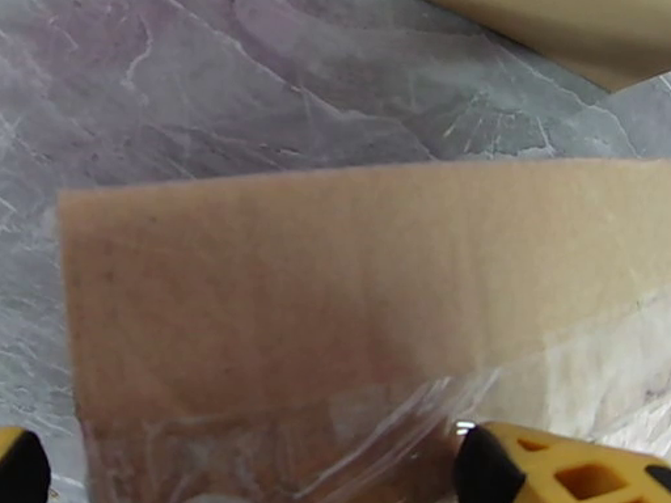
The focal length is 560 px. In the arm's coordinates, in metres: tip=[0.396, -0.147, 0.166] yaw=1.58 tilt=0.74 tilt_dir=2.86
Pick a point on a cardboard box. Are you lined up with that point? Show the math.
Cardboard box: at (286, 337)
Spot straight below the gripper: (272, 456)
Offset right in the image ~ 0.002 m
Offset up in the image ~ 0.022 m
Image right, in the arm's axes = (cos(yaw), sin(yaw)) = (cos(1.58), sin(1.58)) = (-0.009, 1.000)
Image up, in the arm's axes = (-sin(yaw), cos(yaw)) = (-1.000, -0.009)
Move = offset right * image right + offset up * image up = 0.002 * (-0.009, 1.000) + 0.022 * (-1.000, -0.009) = (-0.022, 0.002) m
Target = tip + move = (0.396, -0.147) + (-0.022, 0.002) = (0.374, -0.145) m
Distance to move = sqrt((-0.022)**2 + 0.002**2) = 0.022 m
Lined up (within 0.02 m)? 0.022 >= 0.02, so no
